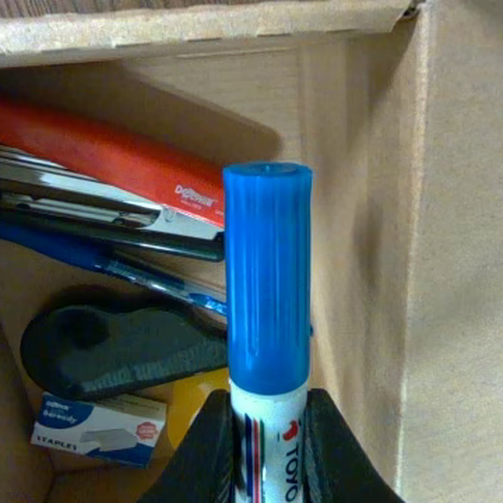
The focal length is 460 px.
**Question:** A crop window starts centred on the image; to move it farther from the red stapler, should it slide left or right?
**Answer:** right

**Question:** Suppose a robot drags the red stapler a little to the right. Relative to the image, is that away from the centre or toward the centre?
**Answer:** toward the centre

**Question:** If you cut the photo in half but wanted to keep the small blue-and-white staple box located at (99,422), which half would you throw away, left or right?
**Answer:** right

